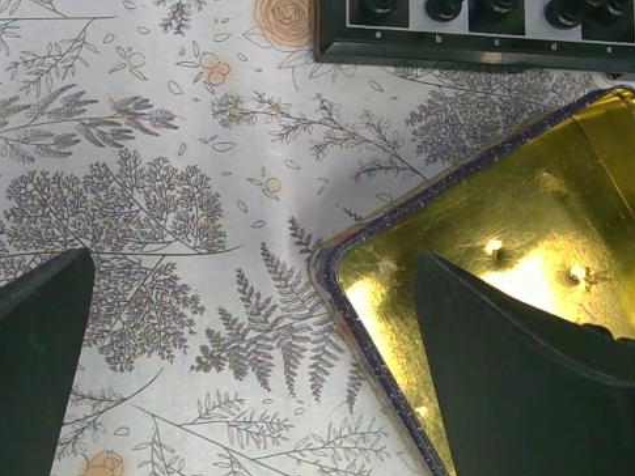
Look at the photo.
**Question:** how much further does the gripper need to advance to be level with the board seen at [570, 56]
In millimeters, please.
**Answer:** 163 mm more.

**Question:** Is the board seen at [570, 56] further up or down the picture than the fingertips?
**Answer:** The board seen at [570, 56] is further up in the picture.

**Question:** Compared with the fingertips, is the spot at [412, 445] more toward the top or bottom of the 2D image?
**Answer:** The spot at [412, 445] is nearer the bottom of the 2D image than the fingertips.

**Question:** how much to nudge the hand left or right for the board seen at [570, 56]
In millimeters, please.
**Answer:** I'd say 164 mm right.

